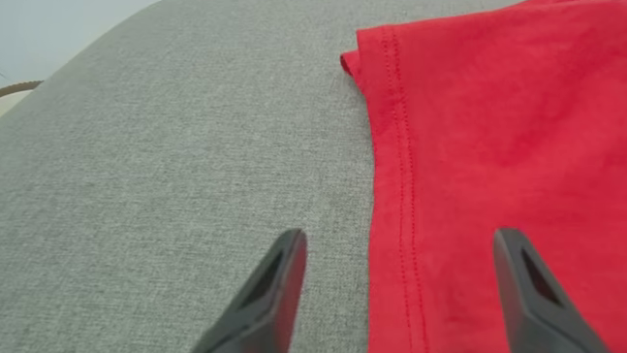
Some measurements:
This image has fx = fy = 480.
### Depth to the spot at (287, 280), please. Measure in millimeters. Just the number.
90

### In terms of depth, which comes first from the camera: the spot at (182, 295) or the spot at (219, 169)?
spot at (182, 295)

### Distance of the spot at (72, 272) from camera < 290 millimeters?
Yes

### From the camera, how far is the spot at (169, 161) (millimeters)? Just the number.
229

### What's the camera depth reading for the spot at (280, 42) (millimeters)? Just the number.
308

